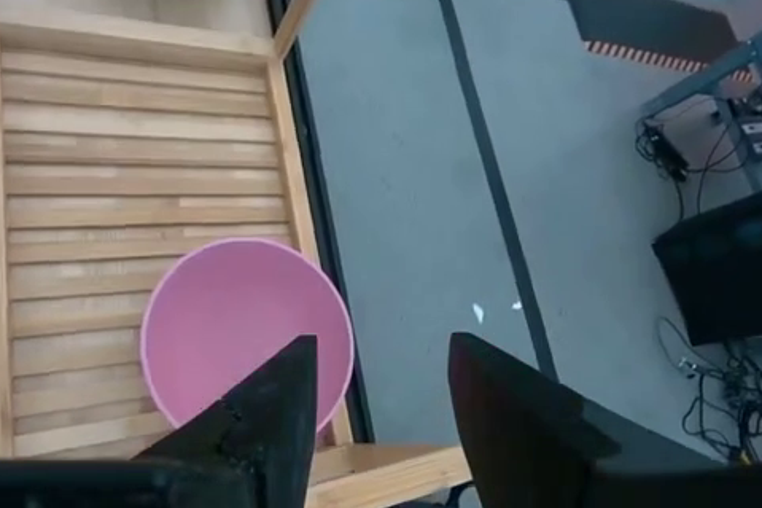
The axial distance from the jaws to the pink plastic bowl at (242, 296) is 27.2 centimeters.
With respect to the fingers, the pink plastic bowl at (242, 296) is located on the left.
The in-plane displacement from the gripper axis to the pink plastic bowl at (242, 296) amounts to 8.0 centimeters to the left and 10.7 centimeters down.
